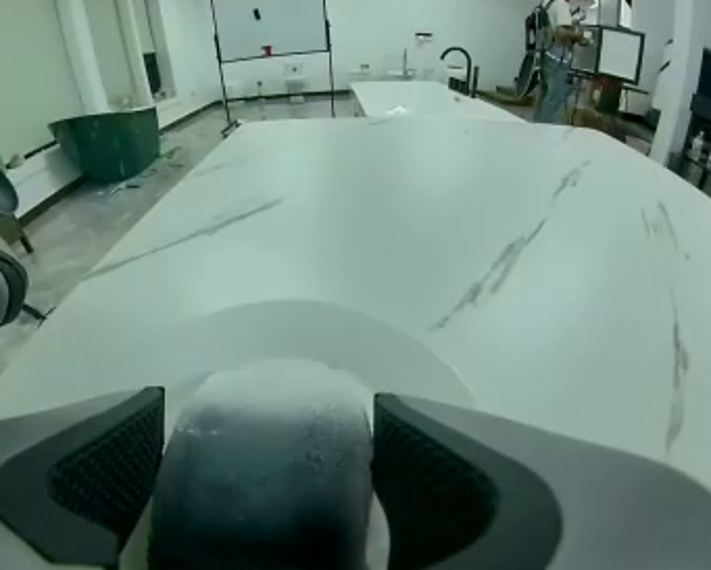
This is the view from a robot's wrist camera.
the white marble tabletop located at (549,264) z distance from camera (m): 0.219
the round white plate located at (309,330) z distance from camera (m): 0.162
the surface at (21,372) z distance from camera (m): 0.110
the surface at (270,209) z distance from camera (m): 0.257
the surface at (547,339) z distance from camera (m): 0.169
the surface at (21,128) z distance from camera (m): 1.525
